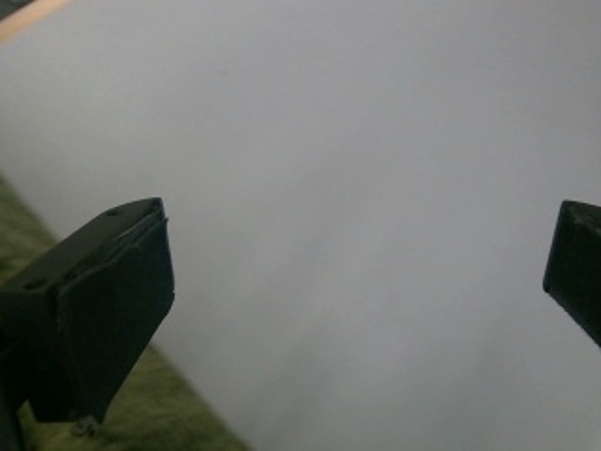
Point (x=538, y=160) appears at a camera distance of 0.248 m.
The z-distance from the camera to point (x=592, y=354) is 0.207 m.
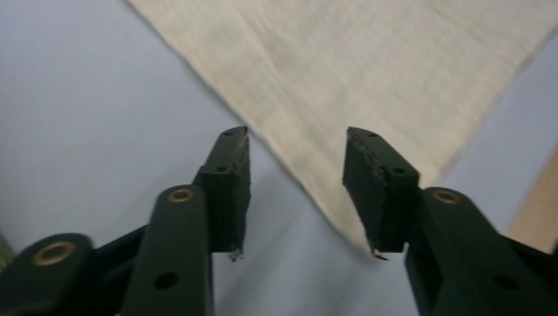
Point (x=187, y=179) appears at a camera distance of 0.134 m.
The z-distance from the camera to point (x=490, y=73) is 0.165 m.
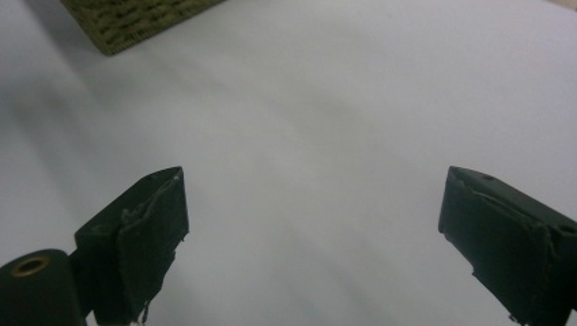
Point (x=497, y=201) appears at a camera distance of 0.071 m.
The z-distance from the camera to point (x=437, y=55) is 0.267 m.
